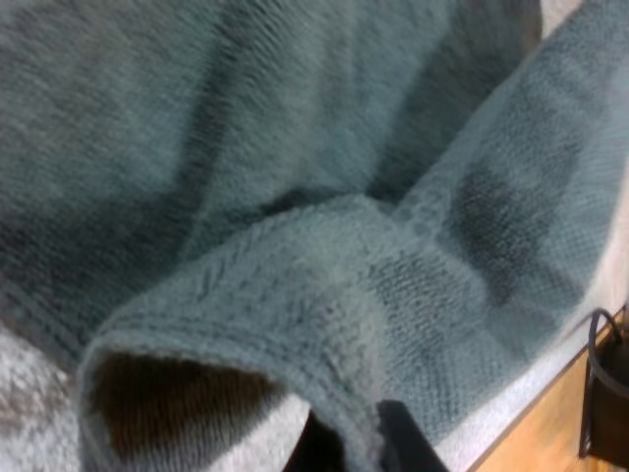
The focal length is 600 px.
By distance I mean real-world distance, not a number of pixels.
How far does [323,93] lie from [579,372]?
39.9cm

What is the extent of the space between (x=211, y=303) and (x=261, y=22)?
0.058m

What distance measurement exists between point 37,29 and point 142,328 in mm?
48

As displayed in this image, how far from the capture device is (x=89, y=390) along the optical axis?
94 mm

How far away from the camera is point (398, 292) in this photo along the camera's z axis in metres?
0.130

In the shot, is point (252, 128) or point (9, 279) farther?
point (252, 128)

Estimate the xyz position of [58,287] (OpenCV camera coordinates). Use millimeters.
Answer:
(-43, 7, 97)

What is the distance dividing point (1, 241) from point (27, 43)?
30 millimetres

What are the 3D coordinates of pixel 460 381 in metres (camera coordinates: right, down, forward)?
(0.032, 0.032, 0.142)

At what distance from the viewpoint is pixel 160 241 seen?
10.9cm

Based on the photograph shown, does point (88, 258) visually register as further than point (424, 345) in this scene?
No

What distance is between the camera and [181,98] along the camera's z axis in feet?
0.358

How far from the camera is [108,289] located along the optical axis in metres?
0.103

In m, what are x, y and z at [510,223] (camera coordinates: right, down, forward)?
(0.046, -0.006, 0.151)

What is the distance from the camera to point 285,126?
0.127 metres

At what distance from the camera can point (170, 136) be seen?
108 millimetres

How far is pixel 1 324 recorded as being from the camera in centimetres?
10.7

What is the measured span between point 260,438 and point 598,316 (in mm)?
364

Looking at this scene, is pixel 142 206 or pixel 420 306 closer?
pixel 142 206

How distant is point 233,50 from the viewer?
4.54 inches
